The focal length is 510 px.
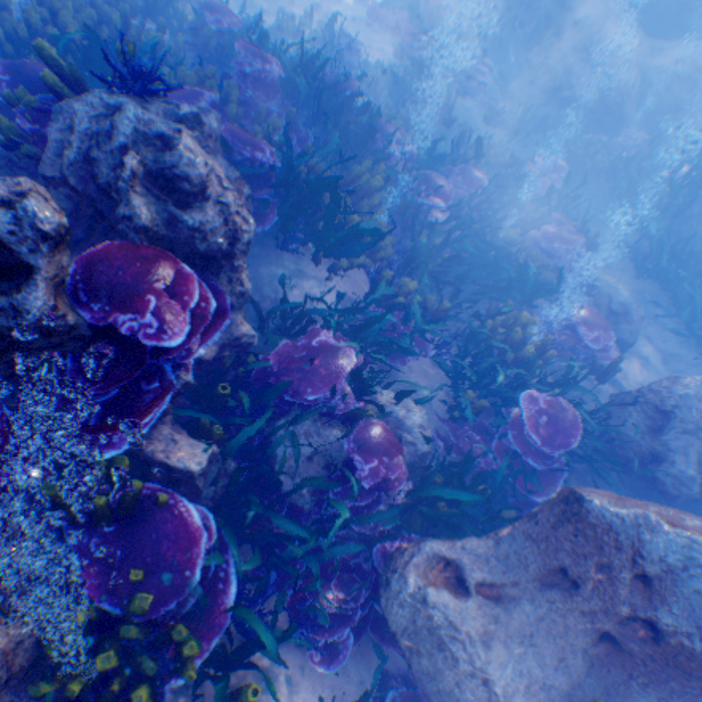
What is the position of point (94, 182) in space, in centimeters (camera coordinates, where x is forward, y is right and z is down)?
(415, -204, -132)

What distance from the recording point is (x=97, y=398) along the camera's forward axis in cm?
350

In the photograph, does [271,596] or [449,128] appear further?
[449,128]

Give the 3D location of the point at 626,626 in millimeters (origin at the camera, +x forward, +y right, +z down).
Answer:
(4504, 2521, 2539)

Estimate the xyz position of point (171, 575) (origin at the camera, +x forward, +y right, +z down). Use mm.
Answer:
(3715, -1375, 1724)

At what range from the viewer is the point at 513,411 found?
7.54 meters

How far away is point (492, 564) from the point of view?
16.5 ft

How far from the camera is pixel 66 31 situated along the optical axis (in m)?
7.48

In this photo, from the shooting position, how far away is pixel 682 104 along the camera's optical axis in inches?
606

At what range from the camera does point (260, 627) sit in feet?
13.8

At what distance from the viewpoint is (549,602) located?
4.80 m

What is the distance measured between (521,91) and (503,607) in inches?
656

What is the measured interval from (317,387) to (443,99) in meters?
11.8

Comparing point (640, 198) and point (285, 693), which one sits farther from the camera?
point (640, 198)

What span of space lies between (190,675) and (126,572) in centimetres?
89

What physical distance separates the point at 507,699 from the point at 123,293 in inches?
188

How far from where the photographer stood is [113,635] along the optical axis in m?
3.57

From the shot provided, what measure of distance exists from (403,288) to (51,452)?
17.5 feet

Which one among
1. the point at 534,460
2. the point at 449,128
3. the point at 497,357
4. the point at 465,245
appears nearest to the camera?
the point at 534,460

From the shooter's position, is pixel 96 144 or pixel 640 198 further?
pixel 640 198

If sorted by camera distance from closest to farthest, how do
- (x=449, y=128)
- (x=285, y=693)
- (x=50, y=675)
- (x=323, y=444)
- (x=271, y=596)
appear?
(x=50, y=675), (x=285, y=693), (x=271, y=596), (x=323, y=444), (x=449, y=128)

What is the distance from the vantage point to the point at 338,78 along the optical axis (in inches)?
404

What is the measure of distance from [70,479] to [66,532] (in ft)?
1.34
